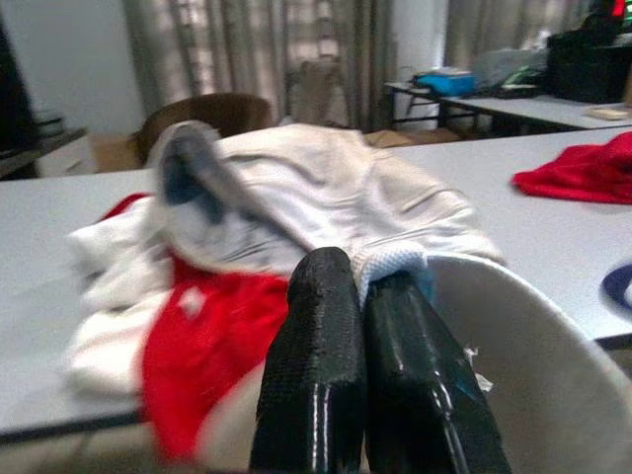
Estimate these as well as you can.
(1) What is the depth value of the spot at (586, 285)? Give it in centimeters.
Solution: 39.4 cm
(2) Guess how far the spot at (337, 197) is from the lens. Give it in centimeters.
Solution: 44.5 cm
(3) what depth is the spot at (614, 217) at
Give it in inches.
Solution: 21.1 in
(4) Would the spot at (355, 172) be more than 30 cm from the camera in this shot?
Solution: yep
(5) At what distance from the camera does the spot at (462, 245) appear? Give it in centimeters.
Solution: 37.5 cm
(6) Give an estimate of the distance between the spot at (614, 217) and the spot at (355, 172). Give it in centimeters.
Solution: 36.2 cm
